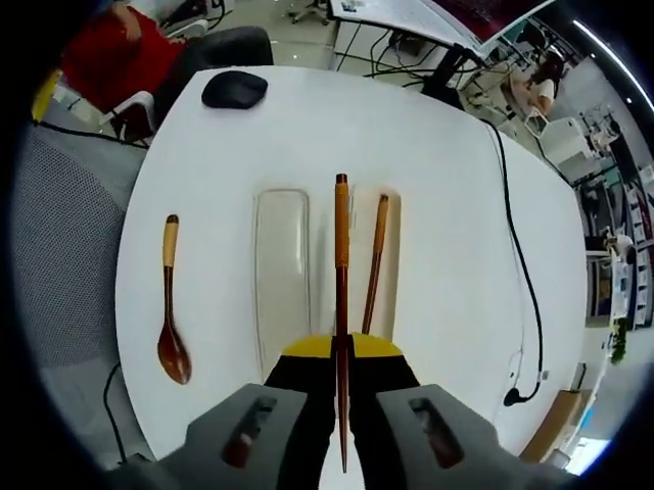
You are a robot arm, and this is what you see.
point-to-point distance the white table located at (450, 203)–the cutlery case located at (394, 276) (centimetres) = 13
camera-to-spot at (382, 178) distance (centimetres) = 24
additional distance the wooden spoon located at (170, 306) beyond the wooden chopstick located at (340, 266) (centimetres) = 4
